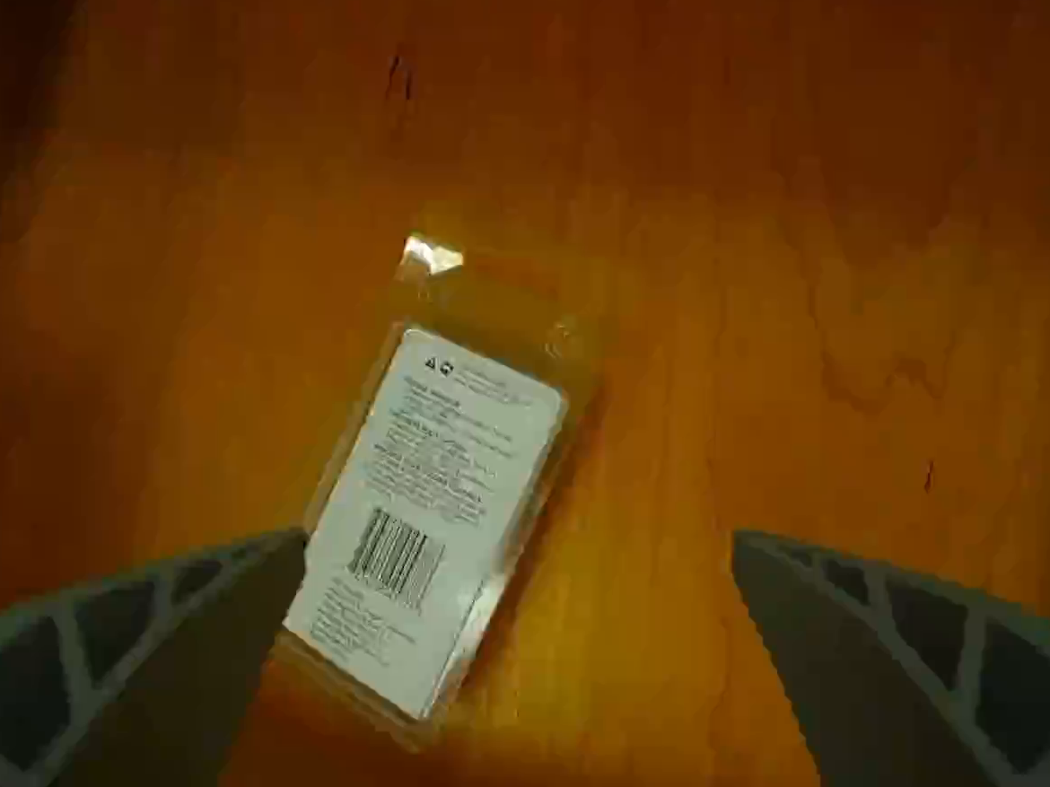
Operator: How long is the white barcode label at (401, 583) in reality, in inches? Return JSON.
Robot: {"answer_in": 3.9}
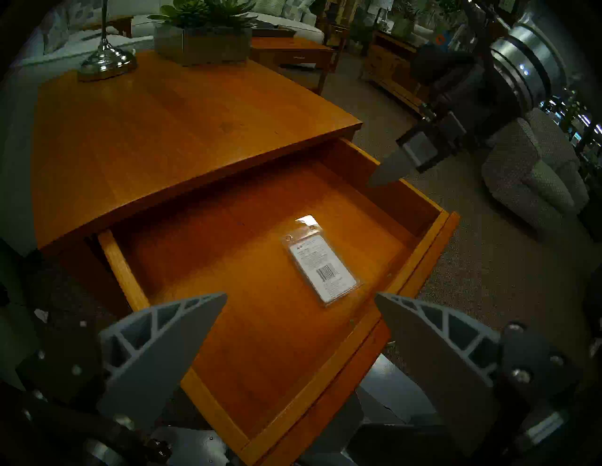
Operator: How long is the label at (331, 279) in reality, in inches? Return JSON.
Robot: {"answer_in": 3.9}
